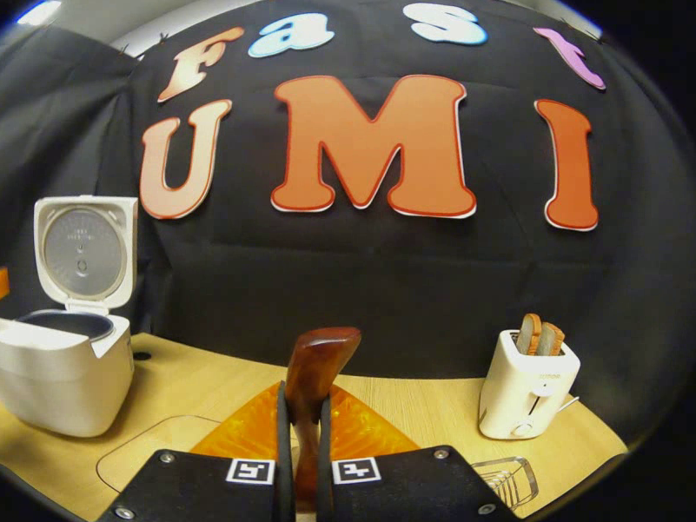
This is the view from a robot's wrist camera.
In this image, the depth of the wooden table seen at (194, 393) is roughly 408 mm.
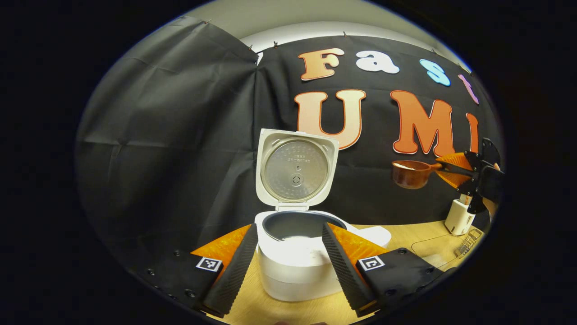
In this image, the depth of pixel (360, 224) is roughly 570 mm.
